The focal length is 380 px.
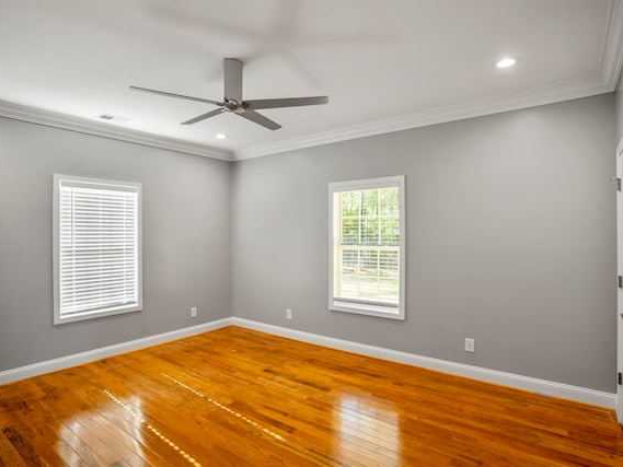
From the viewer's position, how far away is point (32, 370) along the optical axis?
12.2 feet

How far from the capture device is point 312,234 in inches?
196

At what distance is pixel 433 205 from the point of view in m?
4.03

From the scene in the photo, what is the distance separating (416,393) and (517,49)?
9.44 feet

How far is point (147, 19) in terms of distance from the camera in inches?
88.9

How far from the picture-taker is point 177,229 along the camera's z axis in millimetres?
5111

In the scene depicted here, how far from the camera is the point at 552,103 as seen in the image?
340 centimetres

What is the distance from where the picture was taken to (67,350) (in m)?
3.99

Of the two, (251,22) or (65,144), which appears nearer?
(251,22)

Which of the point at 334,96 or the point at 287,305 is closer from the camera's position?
the point at 334,96

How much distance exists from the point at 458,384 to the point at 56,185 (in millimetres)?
4542

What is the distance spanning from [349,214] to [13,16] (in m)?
3.53

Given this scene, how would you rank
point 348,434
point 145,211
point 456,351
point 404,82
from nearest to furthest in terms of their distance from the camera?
point 348,434, point 404,82, point 456,351, point 145,211

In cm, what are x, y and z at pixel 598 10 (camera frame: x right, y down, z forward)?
(167, -130, 225)

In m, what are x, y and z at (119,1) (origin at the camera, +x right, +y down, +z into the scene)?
(-1.08, -1.31, 2.09)

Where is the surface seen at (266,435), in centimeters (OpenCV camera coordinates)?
(-32, 145, 268)

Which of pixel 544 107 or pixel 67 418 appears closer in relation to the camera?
pixel 67 418

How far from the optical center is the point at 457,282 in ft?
12.7

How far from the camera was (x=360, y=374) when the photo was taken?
152 inches

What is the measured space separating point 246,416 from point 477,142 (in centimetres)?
328

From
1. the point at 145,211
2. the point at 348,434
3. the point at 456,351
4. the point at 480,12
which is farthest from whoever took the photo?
the point at 145,211

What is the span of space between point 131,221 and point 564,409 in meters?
4.80

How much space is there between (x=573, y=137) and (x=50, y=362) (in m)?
5.47
